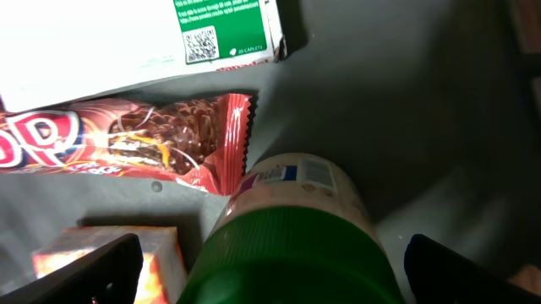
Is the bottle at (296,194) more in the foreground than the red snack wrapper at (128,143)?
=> Yep
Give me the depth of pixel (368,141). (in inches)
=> About 5.2 inches
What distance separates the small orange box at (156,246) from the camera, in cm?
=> About 13.9 centimetres
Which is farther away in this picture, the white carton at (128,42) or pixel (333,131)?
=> Pixel (333,131)
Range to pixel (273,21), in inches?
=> About 4.1 inches
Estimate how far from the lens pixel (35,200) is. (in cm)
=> About 16.7 centimetres
